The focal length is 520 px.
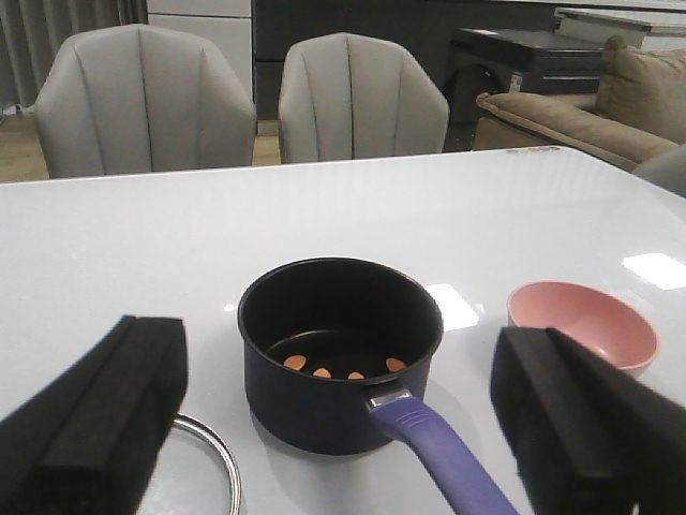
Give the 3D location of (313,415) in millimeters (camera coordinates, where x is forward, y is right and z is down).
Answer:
(391, -23, 135)

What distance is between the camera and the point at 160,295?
1.913 ft

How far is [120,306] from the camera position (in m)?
0.562

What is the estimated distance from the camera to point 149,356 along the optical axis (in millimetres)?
91

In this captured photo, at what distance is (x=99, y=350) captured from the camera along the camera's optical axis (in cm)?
9.2

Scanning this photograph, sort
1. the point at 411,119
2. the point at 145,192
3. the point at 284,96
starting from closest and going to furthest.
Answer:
the point at 145,192 < the point at 284,96 < the point at 411,119

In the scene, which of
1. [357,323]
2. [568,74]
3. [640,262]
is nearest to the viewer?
[357,323]

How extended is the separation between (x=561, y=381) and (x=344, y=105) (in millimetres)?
1383

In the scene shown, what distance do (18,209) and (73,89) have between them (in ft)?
1.739

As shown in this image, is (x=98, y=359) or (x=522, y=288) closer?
(x=98, y=359)

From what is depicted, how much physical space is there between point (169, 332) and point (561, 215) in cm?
84.5

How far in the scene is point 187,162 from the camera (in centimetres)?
132.9

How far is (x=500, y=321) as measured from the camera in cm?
58.2

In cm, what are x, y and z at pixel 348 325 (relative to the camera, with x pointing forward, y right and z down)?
(52.7, 0.5, 9.2)

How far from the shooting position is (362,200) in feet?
2.786

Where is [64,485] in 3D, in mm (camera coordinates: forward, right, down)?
(69, -36, 33)

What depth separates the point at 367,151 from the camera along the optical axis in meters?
1.463

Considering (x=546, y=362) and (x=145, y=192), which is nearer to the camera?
(x=546, y=362)

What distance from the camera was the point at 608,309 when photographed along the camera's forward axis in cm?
52.9

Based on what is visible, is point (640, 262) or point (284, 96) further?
point (284, 96)

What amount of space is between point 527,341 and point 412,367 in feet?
0.973

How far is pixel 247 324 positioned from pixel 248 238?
0.277 m

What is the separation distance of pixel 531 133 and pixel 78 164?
4.395 ft
